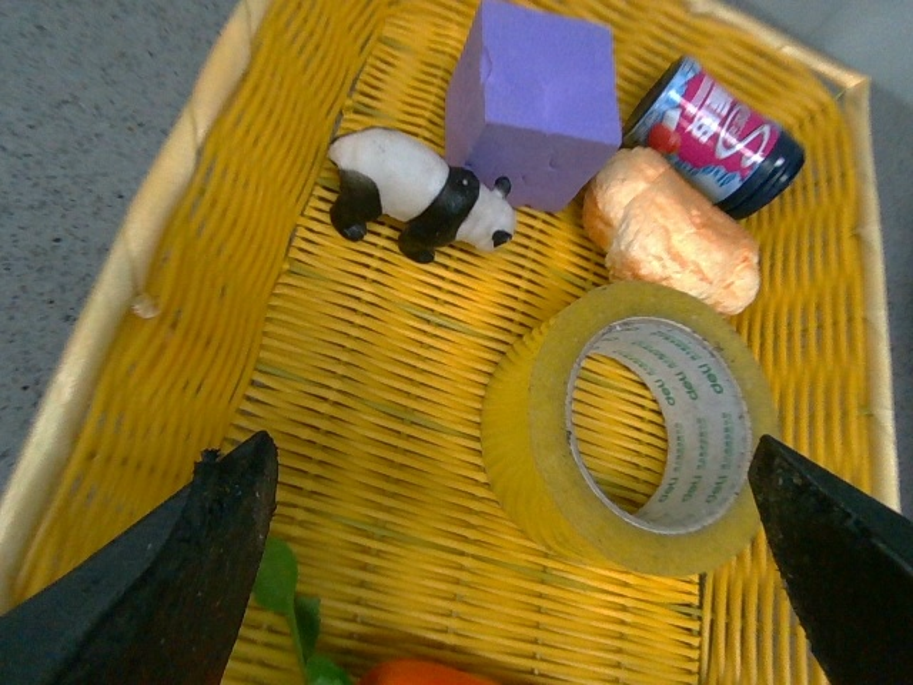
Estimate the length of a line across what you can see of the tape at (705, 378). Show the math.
Physical size ~ 10.7 cm
Edge pixels: (601, 561), (656, 285)
Size in pixels = sqrt((656 - 601)**2 + (561 - 285)**2) = 281 px
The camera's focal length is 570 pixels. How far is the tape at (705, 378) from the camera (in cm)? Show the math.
Depth = focal length * physical size / size in pixels = 570 * 10.7 / 281 = 21.7 cm
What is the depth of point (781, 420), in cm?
25.9
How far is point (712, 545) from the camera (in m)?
0.202
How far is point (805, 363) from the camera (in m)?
0.261
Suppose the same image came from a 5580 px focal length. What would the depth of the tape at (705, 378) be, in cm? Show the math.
Depth = focal length * physical size / size in pixels = 5580 * 10.7 / 281 = 212.5 cm
